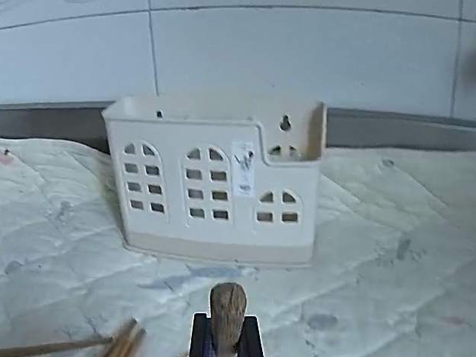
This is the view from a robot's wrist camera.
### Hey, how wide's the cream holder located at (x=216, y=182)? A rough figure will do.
188 mm

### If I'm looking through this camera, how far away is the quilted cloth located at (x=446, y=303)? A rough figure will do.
370 mm

